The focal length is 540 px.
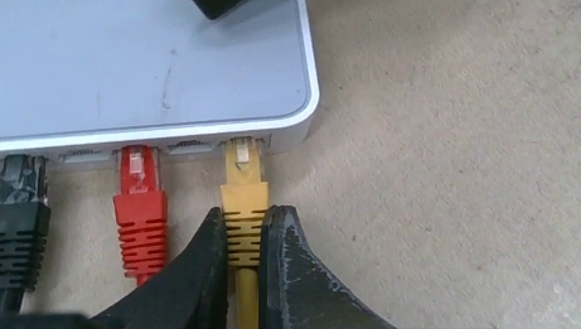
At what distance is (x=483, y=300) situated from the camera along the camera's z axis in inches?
6.15

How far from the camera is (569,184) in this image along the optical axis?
0.556 ft

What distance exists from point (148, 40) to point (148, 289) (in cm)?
8.0

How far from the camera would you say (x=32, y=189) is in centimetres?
14.1

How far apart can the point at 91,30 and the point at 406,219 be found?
10.5cm

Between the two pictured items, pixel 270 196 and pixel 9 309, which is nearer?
pixel 9 309

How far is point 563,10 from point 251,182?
0.131 m

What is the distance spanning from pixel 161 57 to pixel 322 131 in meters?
0.053

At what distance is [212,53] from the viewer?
0.481 feet

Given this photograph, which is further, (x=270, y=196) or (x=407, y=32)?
(x=407, y=32)

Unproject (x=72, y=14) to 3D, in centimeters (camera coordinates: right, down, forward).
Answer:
(-6.1, -4.2, 14.7)

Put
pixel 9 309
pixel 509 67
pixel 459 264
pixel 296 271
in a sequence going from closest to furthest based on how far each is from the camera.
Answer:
1. pixel 296 271
2. pixel 9 309
3. pixel 459 264
4. pixel 509 67

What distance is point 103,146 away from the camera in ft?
0.467

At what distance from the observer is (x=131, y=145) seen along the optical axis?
0.144 meters

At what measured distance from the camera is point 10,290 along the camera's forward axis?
0.453 ft

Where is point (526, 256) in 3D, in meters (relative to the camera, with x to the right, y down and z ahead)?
(0.069, 0.027, 0.161)

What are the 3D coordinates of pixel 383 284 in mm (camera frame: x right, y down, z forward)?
(26, 33, 155)

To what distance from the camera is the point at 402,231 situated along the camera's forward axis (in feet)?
0.526

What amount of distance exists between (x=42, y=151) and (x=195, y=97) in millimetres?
42

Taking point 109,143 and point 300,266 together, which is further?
point 109,143

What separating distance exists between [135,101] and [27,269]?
50 millimetres

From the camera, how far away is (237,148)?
0.149m

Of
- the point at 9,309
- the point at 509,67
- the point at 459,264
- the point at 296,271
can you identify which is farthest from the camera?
the point at 509,67
